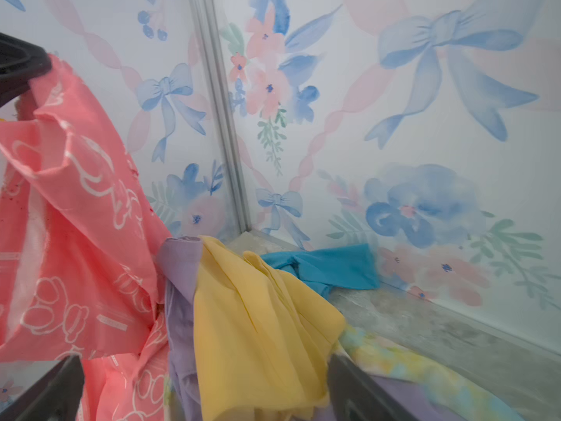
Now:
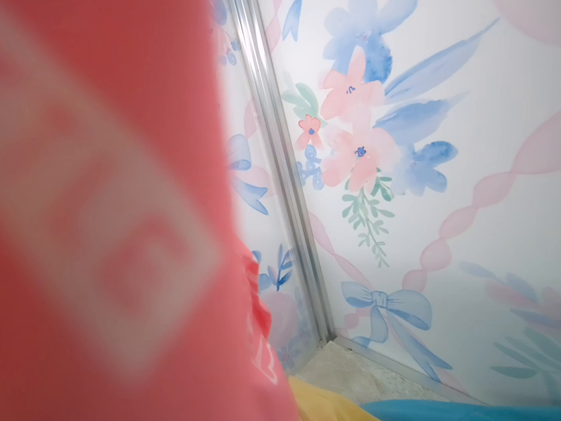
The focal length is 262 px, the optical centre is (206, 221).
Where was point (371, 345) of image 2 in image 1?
[271, 233]
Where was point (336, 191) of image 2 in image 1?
[254, 118]
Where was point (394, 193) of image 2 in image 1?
[287, 121]
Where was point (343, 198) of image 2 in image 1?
[258, 124]
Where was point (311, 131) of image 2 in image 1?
[239, 67]
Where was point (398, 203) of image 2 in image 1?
[288, 129]
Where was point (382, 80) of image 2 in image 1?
[284, 33]
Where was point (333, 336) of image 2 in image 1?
[249, 229]
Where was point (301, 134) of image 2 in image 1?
[232, 68]
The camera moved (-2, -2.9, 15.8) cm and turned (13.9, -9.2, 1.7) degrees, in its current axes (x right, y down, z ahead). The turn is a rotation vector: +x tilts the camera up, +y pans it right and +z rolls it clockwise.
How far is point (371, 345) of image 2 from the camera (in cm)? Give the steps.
In image 1: (271, 233)
Lens distortion: small, but non-square pixels can throw off triangulation
Estimated depth ≈ 49.1 cm
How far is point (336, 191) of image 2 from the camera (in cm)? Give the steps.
In image 1: (254, 118)
Lens distortion: small, but non-square pixels can throw off triangulation
Estimated depth ≈ 44.3 cm
